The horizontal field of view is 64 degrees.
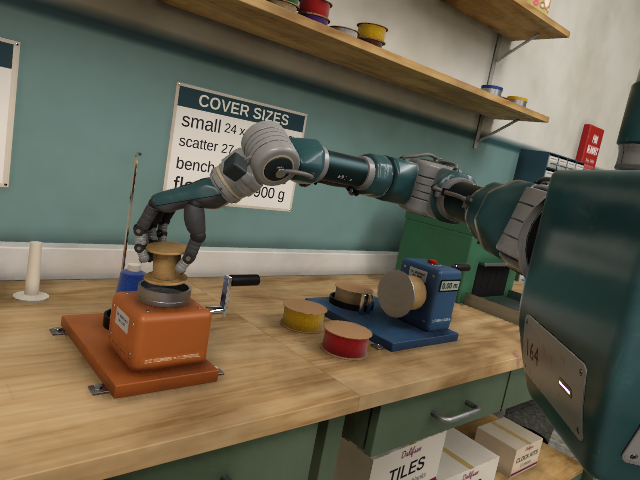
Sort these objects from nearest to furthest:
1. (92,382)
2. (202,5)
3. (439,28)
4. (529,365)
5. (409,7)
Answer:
1. (529,365)
2. (92,382)
3. (202,5)
4. (409,7)
5. (439,28)

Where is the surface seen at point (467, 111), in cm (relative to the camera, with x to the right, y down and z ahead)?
(58.8, -51.2, 204.0)

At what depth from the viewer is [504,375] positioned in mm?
1186

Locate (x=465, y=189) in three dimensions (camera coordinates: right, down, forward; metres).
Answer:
(0.215, -0.075, 0.757)

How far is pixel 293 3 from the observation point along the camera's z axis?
1235 millimetres

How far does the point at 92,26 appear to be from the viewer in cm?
112.2

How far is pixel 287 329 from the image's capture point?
3.594ft

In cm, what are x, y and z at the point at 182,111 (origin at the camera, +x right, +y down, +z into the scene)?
(-34.7, -32.4, 129.3)

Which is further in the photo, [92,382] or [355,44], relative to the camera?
[355,44]

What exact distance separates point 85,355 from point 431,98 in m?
1.51

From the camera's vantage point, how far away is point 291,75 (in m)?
1.48

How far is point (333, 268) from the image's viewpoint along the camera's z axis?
1.68 metres

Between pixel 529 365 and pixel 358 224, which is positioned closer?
pixel 529 365

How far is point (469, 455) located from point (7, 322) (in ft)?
4.34

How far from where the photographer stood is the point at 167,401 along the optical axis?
2.352 feet

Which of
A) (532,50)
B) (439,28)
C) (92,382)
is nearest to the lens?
(92,382)

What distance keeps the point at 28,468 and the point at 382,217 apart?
4.825 ft

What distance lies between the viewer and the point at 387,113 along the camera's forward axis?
176.0cm

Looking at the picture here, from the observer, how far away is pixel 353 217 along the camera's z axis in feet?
5.82

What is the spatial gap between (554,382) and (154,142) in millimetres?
1106

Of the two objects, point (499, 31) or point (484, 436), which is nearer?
point (484, 436)

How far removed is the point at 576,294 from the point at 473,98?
58.52 inches

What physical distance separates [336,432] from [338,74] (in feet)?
3.59
